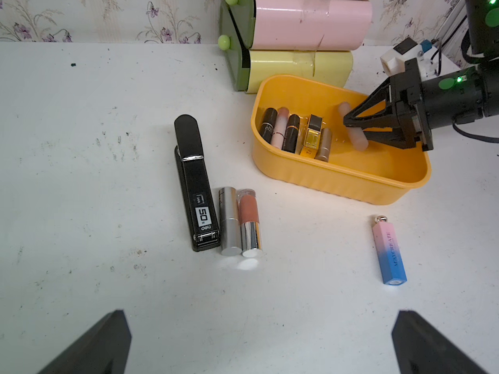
To grasp the stapler, the jaws have to slide left.
To line up with the silver lipstick located at (229,221), the gripper must shift left.
Laterally, the pink-to-blue lipstick located at (389,249) lies away from the gripper tips by 14.4 centimetres to the right.
The lateral correction needed for the storage box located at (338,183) is to the right.
